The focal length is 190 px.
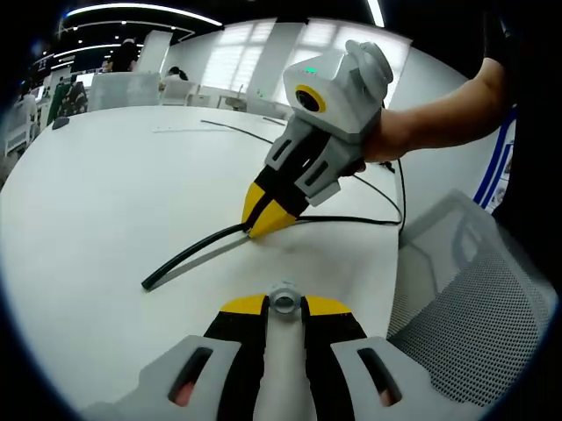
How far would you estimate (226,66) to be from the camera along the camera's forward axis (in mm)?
2979

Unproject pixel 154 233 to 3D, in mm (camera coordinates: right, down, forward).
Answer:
(-120, 19, 140)

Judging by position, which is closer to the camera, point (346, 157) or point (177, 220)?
point (346, 157)

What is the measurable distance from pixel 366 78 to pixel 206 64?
5.147 m

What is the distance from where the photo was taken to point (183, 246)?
14.4 cm

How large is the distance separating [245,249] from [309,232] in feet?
0.301

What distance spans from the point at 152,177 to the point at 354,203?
1.230 ft

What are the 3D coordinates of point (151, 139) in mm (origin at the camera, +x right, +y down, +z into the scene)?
(-296, -163, 313)

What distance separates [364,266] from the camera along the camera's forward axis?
0.691 ft

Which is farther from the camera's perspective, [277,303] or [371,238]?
[371,238]

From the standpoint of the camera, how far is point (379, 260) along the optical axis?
232mm

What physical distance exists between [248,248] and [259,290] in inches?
1.85

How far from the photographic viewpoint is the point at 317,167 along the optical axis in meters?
0.157

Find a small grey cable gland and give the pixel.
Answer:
(283, 299)

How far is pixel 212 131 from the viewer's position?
1.645 ft

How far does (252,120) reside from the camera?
3.244ft

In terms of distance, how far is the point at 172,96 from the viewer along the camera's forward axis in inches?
79.45

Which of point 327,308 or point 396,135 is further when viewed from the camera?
point 396,135
